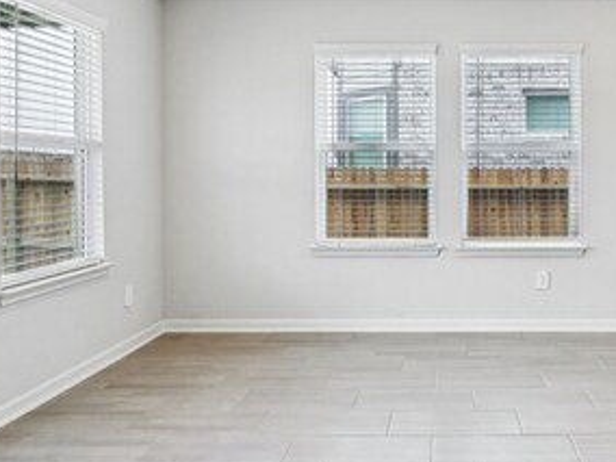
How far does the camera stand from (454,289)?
5.51m

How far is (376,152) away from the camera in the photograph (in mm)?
5537

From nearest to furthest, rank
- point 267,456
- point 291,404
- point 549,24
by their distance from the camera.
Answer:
point 267,456 < point 291,404 < point 549,24

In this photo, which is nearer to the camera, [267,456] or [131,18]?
[267,456]

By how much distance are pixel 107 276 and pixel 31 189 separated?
97 cm

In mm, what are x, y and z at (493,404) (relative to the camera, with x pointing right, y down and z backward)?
(944, 881, -3790)

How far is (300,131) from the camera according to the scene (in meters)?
5.62

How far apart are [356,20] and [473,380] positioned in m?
2.76

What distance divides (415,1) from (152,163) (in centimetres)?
222

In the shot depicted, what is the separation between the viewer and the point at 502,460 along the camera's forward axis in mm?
3067

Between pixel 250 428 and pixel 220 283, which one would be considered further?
pixel 220 283

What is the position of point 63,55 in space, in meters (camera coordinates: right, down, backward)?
(-1.32, -0.99, -4.47)

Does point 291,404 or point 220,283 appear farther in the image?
point 220,283

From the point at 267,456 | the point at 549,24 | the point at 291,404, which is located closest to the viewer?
the point at 267,456

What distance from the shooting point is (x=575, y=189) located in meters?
5.29

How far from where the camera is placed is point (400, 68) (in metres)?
5.45

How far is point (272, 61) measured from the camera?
5624 millimetres

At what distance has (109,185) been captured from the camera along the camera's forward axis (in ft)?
16.3

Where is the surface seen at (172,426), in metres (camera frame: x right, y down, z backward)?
(-0.60, 0.90, -3.79)

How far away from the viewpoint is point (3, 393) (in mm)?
3960

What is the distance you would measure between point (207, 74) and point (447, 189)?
6.44 feet

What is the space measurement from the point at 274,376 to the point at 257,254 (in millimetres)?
1387

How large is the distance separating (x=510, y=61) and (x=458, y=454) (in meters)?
3.17
